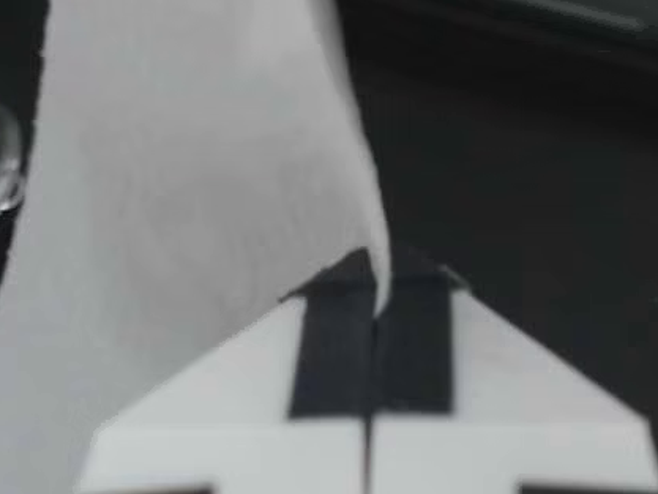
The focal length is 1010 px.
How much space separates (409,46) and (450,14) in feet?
0.08

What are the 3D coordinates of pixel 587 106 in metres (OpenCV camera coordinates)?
(0.110, -0.060, 0.427)

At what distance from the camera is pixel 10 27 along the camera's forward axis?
453mm

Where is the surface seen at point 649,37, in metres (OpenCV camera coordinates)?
(0.138, -0.091, 0.432)

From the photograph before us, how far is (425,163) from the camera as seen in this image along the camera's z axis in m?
0.41

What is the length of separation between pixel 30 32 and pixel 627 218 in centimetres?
26.8

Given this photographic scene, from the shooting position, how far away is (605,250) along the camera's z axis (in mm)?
383

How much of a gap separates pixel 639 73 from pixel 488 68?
64 mm

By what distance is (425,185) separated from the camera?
0.40 meters

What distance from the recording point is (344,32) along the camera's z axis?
1.493 ft

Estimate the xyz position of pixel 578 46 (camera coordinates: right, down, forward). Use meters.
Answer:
(0.106, -0.086, 0.429)

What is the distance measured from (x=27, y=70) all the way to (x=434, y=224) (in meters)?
0.19

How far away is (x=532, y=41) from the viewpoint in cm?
43.2

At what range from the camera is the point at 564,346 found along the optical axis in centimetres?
35.8

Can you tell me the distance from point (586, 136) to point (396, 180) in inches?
3.28

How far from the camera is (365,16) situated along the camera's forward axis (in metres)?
0.45

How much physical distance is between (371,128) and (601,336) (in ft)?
0.43

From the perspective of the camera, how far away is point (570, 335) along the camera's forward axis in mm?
360
